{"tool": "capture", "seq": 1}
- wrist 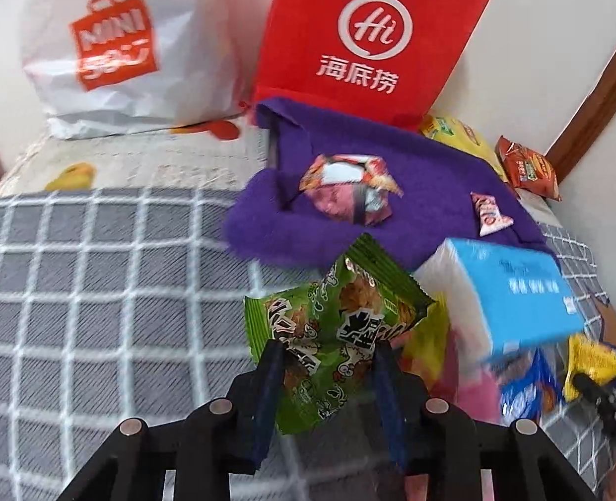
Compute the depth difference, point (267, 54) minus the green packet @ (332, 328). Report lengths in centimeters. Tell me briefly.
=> Around 17.9cm deeper.
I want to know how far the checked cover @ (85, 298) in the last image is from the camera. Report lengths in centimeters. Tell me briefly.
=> 15.4cm.
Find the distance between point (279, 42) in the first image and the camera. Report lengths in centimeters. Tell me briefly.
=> Point (279, 42) in the first image sits about 27.3cm away.
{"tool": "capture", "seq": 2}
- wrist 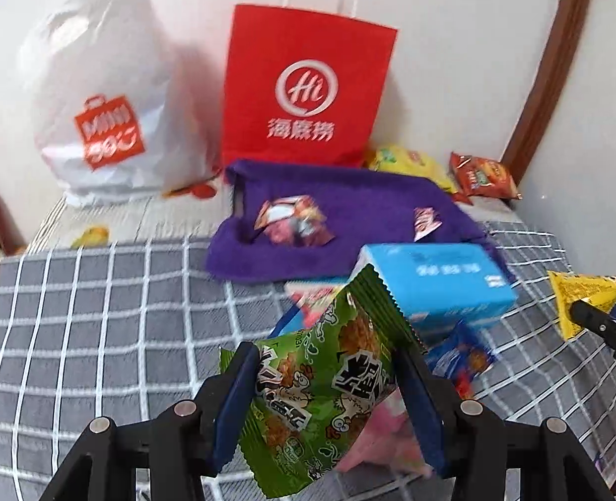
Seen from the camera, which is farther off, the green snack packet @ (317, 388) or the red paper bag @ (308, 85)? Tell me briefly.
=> Farther: the red paper bag
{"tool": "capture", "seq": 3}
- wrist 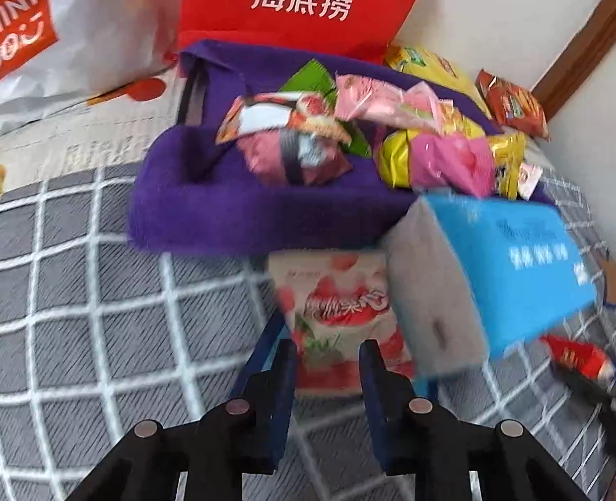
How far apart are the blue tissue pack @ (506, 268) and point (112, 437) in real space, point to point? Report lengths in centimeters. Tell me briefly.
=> The distance is about 20.2cm.
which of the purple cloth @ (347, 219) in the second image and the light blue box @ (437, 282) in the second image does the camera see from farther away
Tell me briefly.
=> That would be the purple cloth.
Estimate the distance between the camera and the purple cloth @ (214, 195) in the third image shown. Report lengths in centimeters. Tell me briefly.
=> 13.3cm.
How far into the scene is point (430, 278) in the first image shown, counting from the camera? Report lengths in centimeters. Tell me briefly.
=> Maybe 21.1cm.
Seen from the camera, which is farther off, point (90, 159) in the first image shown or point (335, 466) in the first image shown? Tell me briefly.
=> Point (90, 159) in the first image shown, I'd say.
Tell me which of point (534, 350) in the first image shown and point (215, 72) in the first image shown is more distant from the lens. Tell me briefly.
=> Point (215, 72) in the first image shown lies farther out.
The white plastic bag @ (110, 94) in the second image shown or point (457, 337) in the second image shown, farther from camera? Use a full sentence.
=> That's the white plastic bag @ (110, 94) in the second image shown.
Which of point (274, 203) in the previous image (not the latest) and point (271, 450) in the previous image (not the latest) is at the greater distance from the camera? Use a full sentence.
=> That would be point (274, 203) in the previous image (not the latest).
